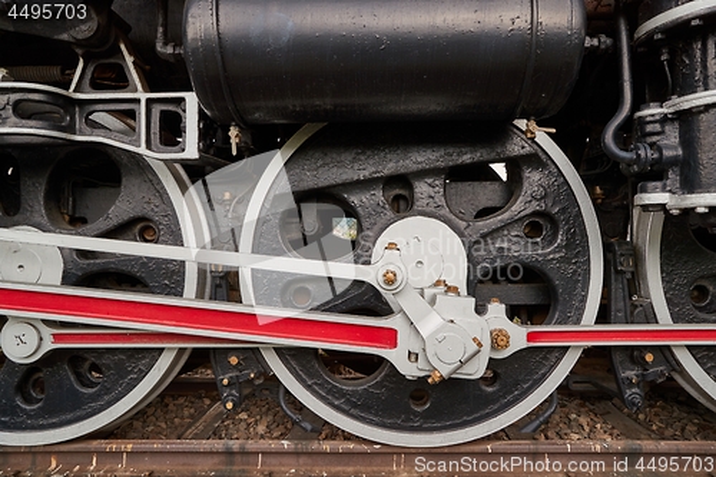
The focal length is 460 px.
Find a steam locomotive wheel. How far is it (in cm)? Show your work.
Position in the image: (491, 228)
Opposite edges: (239, 242), (600, 285)
Size in the image = sqrt((600 - 239)**2 + (285 - 242)**2) = 364 px
True size ~ 145.8 cm
Depth = focal length * true size / size in the image = 460 * 145.8 / 364 = 184.3 cm
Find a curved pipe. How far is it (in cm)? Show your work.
Position in the image: (623, 100)
Opposite edges: (617, 161), (625, 16)
Size in the image = sqrt((625 - 617)**2 + (161 - 16)**2) = 145 px
True size ~ 51.7 cm
Depth = focal length * true size / size in the image = 460 * 51.7 / 145 = 164.0 cm
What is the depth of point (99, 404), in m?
1.877
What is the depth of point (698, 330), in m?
1.787
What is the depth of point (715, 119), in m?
1.524
